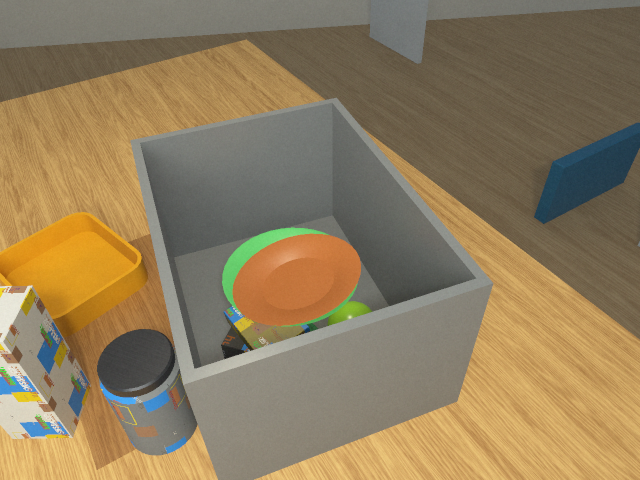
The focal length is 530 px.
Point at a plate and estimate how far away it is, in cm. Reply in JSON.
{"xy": [296, 279], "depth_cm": 68.1}
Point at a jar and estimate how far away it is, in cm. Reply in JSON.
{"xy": [147, 391], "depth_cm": 52.8}
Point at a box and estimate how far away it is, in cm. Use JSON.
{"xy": [36, 370], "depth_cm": 55.5}
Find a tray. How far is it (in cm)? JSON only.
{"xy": [75, 269], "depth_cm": 83.5}
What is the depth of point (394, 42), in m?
3.485
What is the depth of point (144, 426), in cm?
56.2
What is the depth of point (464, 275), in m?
0.533
